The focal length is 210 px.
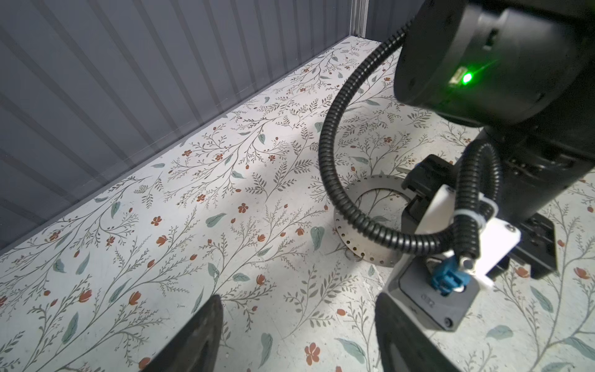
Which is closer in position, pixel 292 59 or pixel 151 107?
pixel 151 107

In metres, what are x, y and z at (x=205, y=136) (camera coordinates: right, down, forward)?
(-0.198, -0.099, 0.450)

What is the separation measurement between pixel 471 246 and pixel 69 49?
522 millimetres

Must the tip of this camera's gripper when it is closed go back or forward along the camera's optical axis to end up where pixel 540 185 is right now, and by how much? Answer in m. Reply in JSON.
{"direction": "forward", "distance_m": 0.030}

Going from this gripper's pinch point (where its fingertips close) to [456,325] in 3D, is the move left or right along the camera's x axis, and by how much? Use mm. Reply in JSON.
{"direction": "right", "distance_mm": 85}

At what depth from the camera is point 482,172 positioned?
126 mm

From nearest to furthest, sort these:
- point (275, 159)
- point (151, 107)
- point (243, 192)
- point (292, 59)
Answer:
point (243, 192)
point (275, 159)
point (151, 107)
point (292, 59)

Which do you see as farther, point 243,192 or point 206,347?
point 243,192

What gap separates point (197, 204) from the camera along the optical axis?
346 millimetres

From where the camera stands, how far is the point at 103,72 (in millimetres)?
349

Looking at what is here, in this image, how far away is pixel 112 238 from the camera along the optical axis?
0.33 meters

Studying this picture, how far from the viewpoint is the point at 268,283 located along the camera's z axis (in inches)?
10.21

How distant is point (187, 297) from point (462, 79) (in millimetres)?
322

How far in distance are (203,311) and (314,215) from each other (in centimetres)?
23.4

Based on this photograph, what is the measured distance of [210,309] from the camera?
8.2 cm

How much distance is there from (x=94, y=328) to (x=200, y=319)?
30.0 centimetres

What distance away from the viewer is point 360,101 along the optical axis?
459 millimetres

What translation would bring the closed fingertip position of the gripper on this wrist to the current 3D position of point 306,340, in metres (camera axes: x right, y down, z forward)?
(0.010, 0.102, 0.127)

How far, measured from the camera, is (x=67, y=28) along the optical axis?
0.30 meters

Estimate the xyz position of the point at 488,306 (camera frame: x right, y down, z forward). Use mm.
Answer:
(201, 118, 219)

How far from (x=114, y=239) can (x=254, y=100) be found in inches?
14.96

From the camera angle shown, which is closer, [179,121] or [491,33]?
[491,33]

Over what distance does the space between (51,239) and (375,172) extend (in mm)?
539

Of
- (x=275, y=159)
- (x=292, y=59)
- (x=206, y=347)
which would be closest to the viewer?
(x=206, y=347)

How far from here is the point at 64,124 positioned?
1.137 feet

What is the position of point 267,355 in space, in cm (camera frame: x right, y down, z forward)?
(-3.1, 16.5, 21.7)

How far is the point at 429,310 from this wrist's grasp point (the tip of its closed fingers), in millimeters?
76
